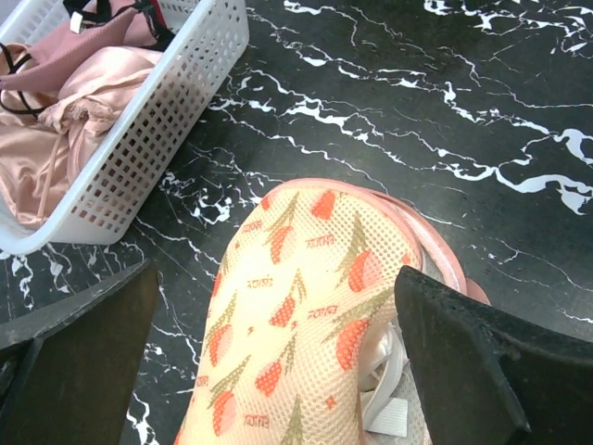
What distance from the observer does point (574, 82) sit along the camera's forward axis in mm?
322

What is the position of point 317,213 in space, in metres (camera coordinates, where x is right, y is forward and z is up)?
(0.014, 0.269, 0.006)

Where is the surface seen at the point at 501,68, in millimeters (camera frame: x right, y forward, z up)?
(173, 345, 131)

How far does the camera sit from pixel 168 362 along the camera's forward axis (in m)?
0.334

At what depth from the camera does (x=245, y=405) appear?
23.6 cm

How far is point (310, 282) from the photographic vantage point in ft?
0.854

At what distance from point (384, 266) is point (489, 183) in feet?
0.445

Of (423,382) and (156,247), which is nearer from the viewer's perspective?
(423,382)

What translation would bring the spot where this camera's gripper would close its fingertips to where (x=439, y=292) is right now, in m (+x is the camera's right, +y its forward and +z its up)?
(0.049, -0.035, 0.000)

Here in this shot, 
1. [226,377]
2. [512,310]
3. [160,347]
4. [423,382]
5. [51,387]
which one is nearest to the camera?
[51,387]

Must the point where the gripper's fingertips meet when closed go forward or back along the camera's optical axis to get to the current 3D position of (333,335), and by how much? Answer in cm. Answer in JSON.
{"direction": "forward", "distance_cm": 7.0}

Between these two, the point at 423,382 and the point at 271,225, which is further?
the point at 271,225

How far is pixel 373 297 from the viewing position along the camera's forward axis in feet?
0.740

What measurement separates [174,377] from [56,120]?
9.03 inches

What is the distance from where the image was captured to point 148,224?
1.300 feet

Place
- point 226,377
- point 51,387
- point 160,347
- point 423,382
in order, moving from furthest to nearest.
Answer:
point 160,347
point 226,377
point 423,382
point 51,387

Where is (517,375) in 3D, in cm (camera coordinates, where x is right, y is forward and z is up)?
(4.0, 7.3, -2.8)

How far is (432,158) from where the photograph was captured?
1.091ft

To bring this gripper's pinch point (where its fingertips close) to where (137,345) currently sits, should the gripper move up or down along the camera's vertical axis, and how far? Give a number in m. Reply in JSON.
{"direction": "down", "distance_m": 0.020}

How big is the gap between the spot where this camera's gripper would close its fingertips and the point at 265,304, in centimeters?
12.9

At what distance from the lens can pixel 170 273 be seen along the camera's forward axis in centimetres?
36.7

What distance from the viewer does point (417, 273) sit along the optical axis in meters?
0.132

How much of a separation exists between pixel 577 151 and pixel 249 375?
28.3 centimetres

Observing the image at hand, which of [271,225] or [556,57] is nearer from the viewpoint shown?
[271,225]

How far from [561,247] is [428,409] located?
8.74 inches

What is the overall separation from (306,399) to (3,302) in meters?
0.384

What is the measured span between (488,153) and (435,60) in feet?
0.349
